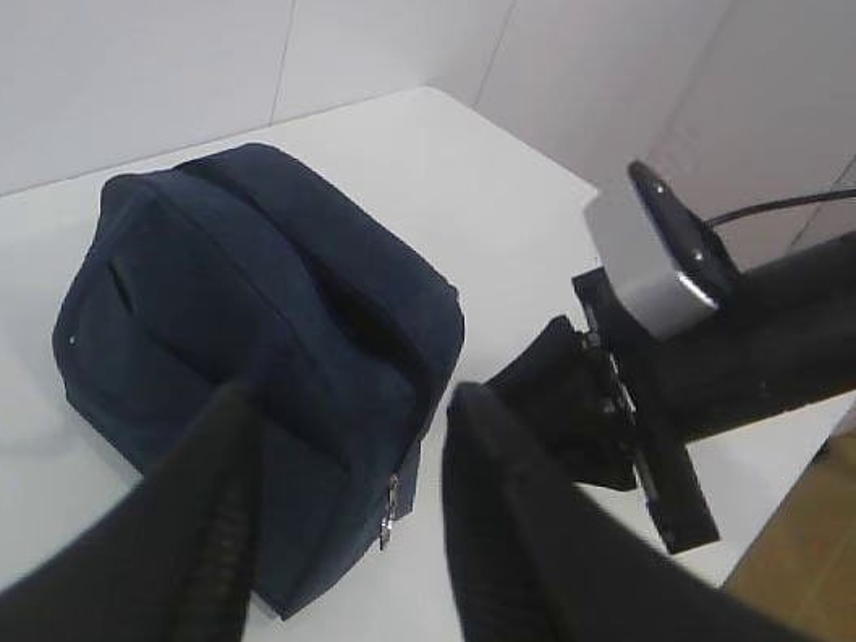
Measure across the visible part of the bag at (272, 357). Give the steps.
True span: about 26.2 cm
Edge pixels: (104, 184), (411, 499)
Span in the image = sqrt((411 - 104)^2 + (499 - 184)^2) = 440 px
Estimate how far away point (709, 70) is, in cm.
144.9
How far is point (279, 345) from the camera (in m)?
0.384
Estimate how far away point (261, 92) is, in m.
0.786
